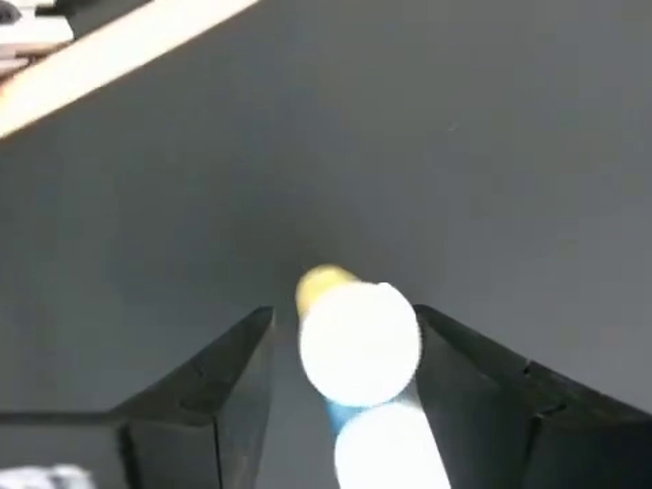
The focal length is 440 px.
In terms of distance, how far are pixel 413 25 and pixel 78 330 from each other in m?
0.158

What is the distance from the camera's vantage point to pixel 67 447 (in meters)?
0.033

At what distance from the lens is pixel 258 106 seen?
15.0 centimetres

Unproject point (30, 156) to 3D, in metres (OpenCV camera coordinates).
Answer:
(-0.098, -0.029, 0.139)

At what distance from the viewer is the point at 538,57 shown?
0.537 feet

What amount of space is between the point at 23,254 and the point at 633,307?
0.733 feet

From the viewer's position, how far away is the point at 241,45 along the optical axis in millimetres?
148

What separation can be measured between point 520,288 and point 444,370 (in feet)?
0.320

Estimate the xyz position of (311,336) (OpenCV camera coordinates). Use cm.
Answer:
(-0.3, 2.0, 9.7)

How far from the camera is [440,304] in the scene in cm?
16.4

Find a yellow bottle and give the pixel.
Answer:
(334,288)

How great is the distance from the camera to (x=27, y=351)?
0.468 ft

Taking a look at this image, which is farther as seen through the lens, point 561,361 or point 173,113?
point 561,361

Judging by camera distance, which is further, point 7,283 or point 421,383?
point 7,283

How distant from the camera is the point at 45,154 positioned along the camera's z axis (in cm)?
14.0

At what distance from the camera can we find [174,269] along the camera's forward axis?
148mm

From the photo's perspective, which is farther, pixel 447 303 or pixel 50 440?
pixel 447 303

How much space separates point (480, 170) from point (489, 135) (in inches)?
0.52
